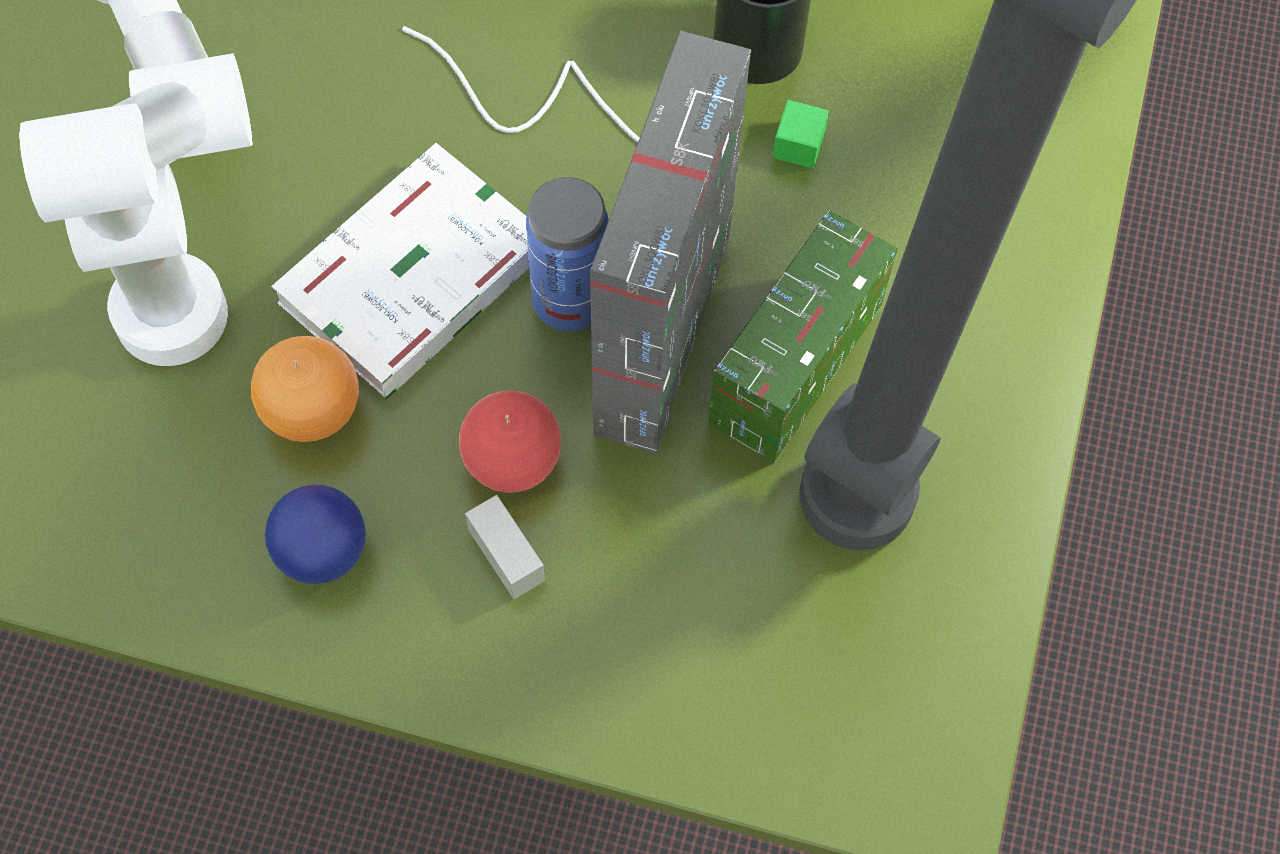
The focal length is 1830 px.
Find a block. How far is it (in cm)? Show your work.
Position in the image: (505, 547)
Edges: (478, 505), (532, 588)
Apparent size = sqrt((532 - 478)^2 + (588 - 505)^2) = 99 px
True size: about 7.5 cm
Depth = focal length * true size / apparent size = 1830 * 7.5 / 99 = 138.6 cm
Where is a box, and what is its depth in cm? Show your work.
Position in the image: (800, 335)
Edges: (731, 436), (869, 233)
Apparent size = sqrt((869 - 731)^2 + (436 - 233)^2) = 245 px
True size: about 19.0 cm
Depth = focal length * true size / apparent size = 1830 * 19.0 / 245 = 141.9 cm
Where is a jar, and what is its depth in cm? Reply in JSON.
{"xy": [564, 250], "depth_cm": 136.5}
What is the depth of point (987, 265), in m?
1.10
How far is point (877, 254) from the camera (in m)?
1.41
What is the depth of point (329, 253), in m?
1.48
